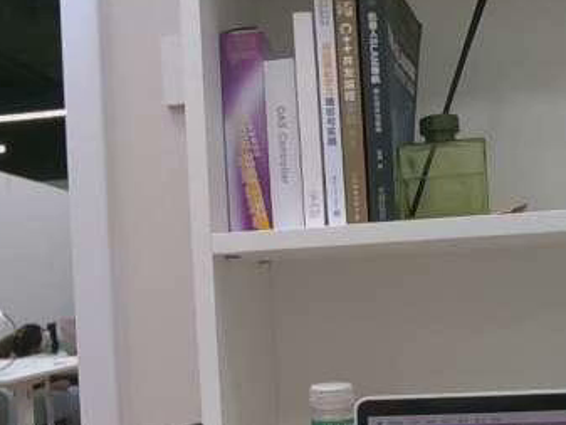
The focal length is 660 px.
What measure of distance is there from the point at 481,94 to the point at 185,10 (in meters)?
0.366

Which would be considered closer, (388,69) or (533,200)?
(388,69)

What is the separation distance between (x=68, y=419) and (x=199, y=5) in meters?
4.487

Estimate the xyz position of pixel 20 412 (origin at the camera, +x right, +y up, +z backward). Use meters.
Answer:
(-1.142, -0.873, -2.849)

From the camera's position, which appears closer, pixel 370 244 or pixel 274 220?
pixel 370 244

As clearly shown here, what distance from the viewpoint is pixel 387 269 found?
776mm

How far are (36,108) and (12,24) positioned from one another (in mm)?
754

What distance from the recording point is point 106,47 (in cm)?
88.2

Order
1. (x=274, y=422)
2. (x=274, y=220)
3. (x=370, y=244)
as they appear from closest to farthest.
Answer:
(x=370, y=244) < (x=274, y=220) < (x=274, y=422)

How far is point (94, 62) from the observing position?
2.869ft

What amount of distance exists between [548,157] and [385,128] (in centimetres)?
25.9

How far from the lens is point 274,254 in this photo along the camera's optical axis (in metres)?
0.632

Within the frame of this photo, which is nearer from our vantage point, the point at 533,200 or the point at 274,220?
the point at 274,220

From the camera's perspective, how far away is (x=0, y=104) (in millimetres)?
6331

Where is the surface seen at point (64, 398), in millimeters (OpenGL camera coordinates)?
(-1513, -1294, -4527)

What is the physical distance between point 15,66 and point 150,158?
6.238m

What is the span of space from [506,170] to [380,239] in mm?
291

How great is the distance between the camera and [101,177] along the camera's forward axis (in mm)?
856

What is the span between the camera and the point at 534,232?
52.7cm

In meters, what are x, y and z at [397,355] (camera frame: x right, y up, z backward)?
(0.136, -0.170, -0.764)

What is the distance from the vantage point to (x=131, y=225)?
85.1cm

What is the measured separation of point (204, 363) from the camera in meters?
0.565

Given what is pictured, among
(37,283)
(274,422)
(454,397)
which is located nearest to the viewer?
(454,397)
